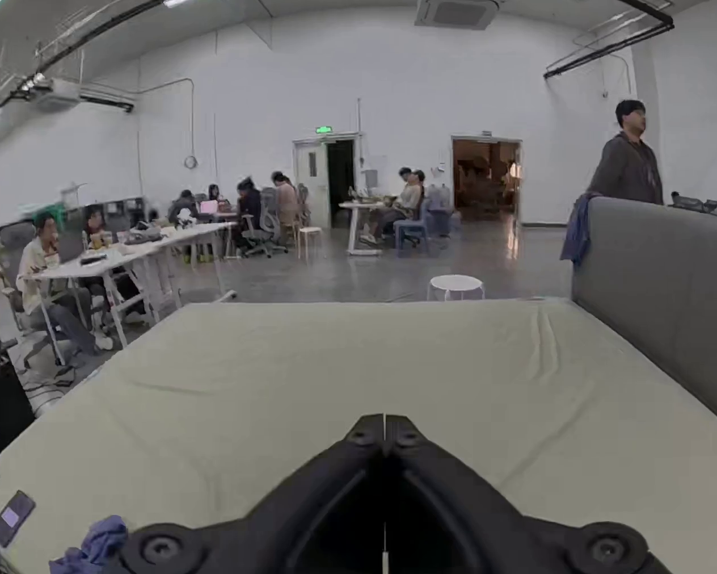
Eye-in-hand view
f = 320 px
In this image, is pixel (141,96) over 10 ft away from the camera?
Yes
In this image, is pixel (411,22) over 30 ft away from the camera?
No
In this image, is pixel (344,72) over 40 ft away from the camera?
No
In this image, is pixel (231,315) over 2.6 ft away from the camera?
Yes
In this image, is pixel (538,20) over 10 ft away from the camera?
Yes
